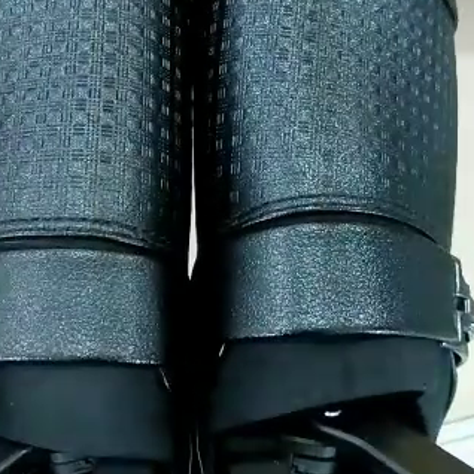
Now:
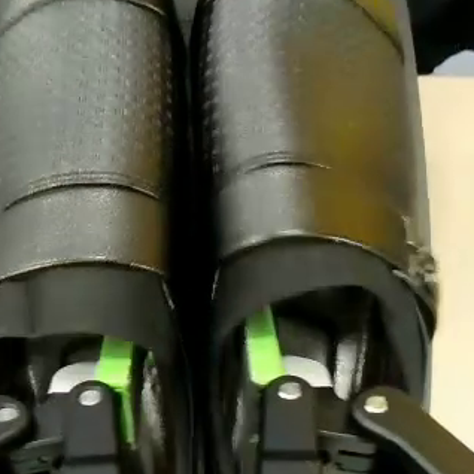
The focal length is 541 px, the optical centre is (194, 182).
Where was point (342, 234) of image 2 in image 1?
moved
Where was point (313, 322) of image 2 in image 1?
moved
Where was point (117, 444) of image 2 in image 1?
on the gripper
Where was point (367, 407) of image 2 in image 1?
on the gripper
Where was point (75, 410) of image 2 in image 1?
on the gripper
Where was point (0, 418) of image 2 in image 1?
on the gripper
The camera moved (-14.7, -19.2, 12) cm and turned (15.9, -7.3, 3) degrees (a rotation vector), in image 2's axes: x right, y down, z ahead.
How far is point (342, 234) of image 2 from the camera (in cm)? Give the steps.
Match in image 1: it moved, so can't triangulate
Estimated depth ~ 12.3 cm
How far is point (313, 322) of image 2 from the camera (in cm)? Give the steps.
Match in image 1: it moved, so can't triangulate
Estimated depth ~ 13.5 cm
